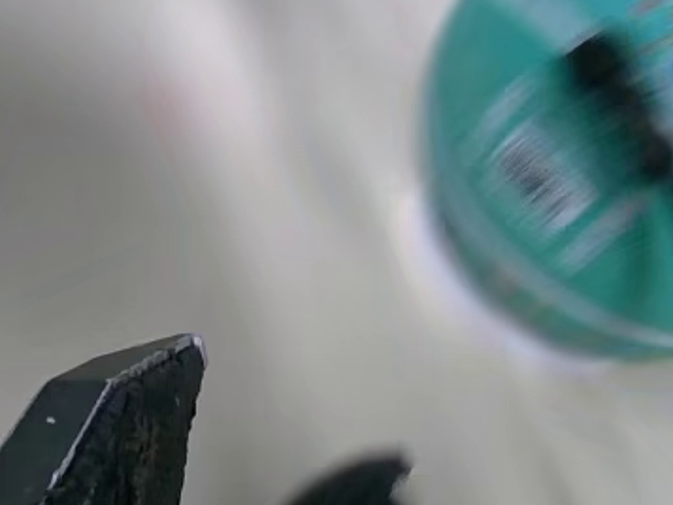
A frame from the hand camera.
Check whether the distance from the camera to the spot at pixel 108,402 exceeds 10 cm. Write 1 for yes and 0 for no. 0
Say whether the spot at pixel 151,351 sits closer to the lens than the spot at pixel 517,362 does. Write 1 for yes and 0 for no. 1
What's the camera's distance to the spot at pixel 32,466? Approx. 6.4 cm
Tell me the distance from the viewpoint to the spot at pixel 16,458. Approx. 6.5 cm
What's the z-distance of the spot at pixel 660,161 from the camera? Approx. 17.4 cm
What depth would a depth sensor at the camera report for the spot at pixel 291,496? Approx. 20.0 cm
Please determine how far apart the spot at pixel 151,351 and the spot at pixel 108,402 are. Approx. 2.0 cm
